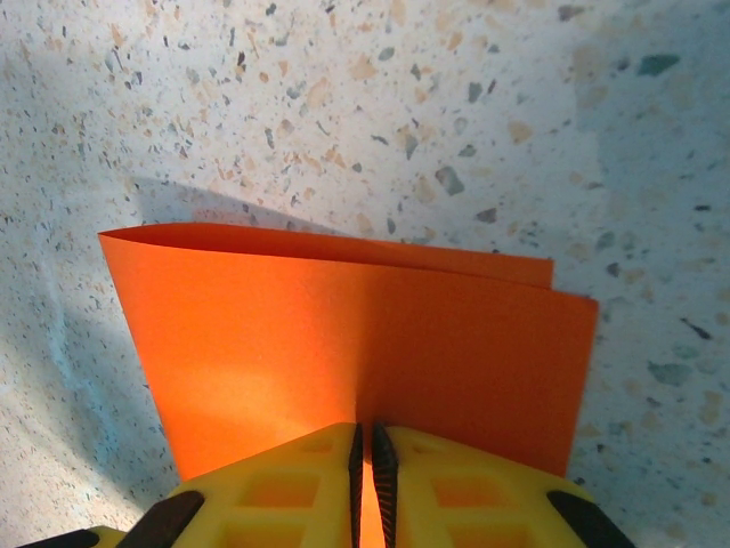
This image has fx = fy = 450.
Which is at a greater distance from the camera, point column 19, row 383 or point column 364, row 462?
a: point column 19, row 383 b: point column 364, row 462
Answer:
a
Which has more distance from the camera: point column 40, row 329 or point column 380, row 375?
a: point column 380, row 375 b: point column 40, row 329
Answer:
b
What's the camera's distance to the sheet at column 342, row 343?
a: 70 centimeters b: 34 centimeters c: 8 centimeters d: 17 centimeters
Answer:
c
